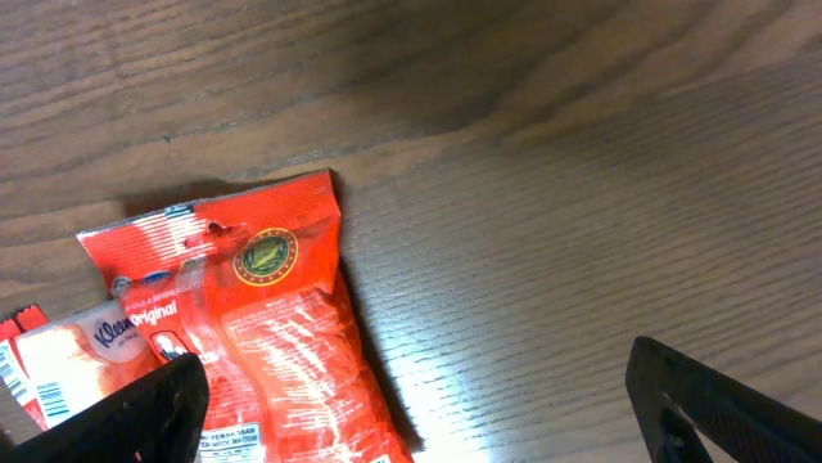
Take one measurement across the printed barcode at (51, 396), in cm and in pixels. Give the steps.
Actual size ≈ 1.3 cm
Opposite edges: (47, 383), (57, 414)
Size in the image = sqrt((57 - 47)^2 + (414 - 383)^2) = 33 px
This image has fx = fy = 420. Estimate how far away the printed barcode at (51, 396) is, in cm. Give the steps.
Distance = focal length * actual size / size in the image = 420 * 1.3 / 33 = 16.5 cm
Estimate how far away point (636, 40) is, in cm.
19.5
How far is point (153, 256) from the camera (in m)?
0.186
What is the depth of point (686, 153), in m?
0.200
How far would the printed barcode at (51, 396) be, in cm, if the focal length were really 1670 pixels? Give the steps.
Distance = focal length * actual size / size in the image = 1670 * 1.3 / 33 = 65.8 cm
